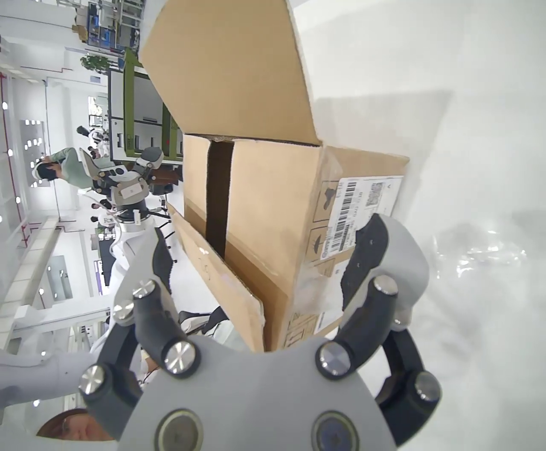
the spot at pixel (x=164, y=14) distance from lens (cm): 18
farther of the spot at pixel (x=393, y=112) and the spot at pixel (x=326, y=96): spot at pixel (x=326, y=96)
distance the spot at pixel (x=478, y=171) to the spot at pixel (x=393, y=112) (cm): 11
